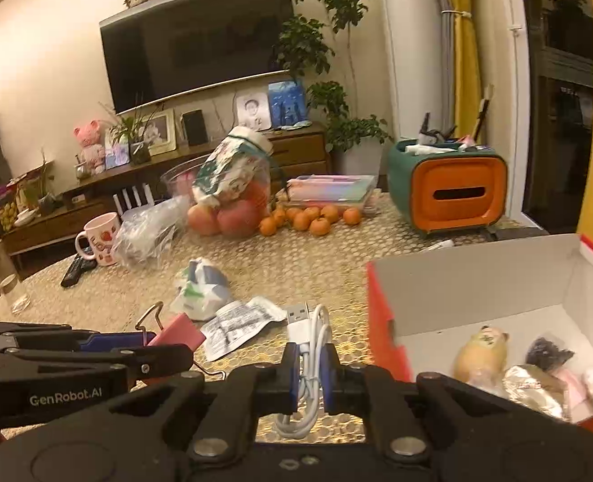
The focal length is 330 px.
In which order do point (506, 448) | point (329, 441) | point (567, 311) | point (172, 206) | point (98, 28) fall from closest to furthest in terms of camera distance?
point (506, 448) → point (329, 441) → point (567, 311) → point (172, 206) → point (98, 28)

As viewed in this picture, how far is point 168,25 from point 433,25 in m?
1.463

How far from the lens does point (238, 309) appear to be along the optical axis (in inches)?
16.48

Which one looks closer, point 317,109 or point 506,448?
point 506,448

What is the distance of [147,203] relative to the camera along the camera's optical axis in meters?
2.011

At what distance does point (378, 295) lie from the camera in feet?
0.883

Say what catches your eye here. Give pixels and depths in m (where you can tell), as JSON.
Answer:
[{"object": "red box", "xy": [488, 275], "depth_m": 0.317}, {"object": "coiled white cable", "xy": [307, 347]}]

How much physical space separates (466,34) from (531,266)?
1.417 metres

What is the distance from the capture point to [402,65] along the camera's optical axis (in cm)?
148.2

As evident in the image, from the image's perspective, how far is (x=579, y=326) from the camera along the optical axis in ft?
0.963

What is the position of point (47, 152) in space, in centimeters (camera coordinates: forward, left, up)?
(191.5, 184.1, 70.1)

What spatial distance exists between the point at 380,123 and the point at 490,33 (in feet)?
2.604

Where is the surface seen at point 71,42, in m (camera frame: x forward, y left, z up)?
(1.586, 1.531, 1.394)

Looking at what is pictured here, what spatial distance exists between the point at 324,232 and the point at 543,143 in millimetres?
1452

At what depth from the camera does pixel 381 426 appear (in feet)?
0.193

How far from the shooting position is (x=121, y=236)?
1.945ft

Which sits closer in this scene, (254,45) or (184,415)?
(184,415)

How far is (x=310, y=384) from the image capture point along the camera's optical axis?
0.392ft
